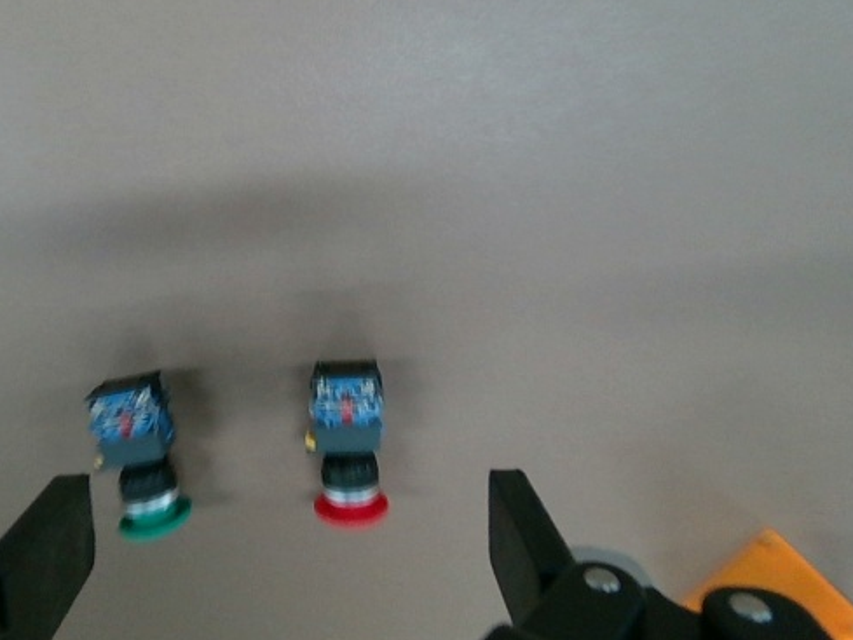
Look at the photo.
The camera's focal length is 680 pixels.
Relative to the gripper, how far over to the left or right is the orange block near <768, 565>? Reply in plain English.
The lateral shift required before the jaws line up with the orange block near <768, 565> is 23.4 centimetres right.
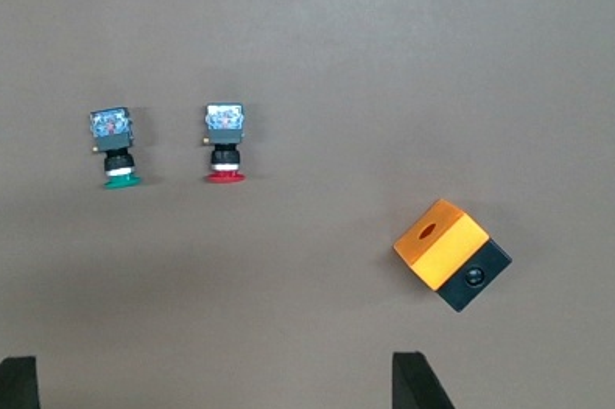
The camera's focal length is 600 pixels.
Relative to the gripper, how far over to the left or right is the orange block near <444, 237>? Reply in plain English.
The lateral shift required before the jaws line up with the orange block near <444, 237> is 18.8 centimetres right.
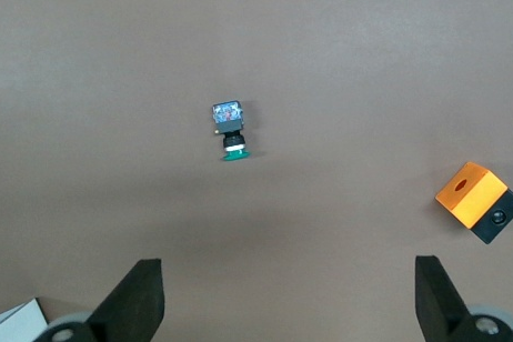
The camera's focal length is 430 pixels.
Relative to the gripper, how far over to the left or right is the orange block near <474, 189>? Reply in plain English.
The lateral shift required before the jaws line up with the orange block near <474, 189> is 21.1 centimetres right.
